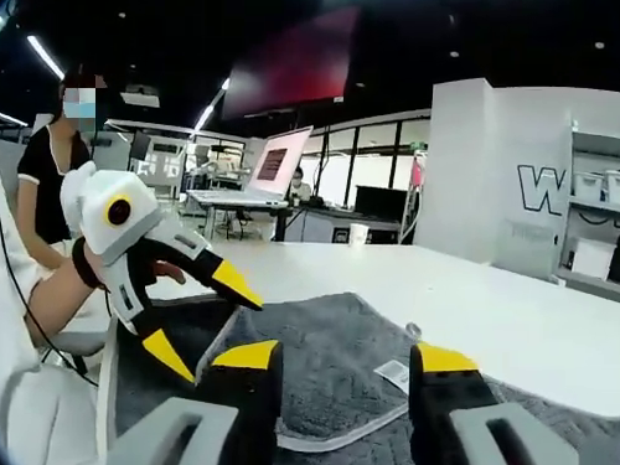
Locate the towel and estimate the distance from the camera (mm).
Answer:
(324, 351), 254 mm

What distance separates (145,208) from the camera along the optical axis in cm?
19.7

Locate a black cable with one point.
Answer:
(19, 289)

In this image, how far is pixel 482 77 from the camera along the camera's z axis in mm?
2071

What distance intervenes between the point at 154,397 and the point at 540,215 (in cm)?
283.4

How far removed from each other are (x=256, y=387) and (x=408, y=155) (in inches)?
165.21

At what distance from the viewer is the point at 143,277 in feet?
0.714

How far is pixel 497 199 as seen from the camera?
2160 mm

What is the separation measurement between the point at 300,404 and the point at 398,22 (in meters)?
2.800

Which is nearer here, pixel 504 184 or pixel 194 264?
pixel 194 264

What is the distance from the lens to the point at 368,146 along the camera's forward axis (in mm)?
4428

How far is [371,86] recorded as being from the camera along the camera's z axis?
3.241 metres

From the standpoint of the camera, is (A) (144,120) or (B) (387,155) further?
(A) (144,120)

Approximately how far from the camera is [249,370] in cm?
8.0

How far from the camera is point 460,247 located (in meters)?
2.376

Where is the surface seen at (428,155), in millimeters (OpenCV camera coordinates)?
(1340, -885, 2683)

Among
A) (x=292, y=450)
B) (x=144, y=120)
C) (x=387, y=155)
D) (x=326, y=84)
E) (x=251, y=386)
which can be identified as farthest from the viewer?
(x=144, y=120)

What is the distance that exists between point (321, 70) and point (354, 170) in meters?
4.202

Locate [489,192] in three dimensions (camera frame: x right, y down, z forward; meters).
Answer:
(1.781, -0.397, 2.155)
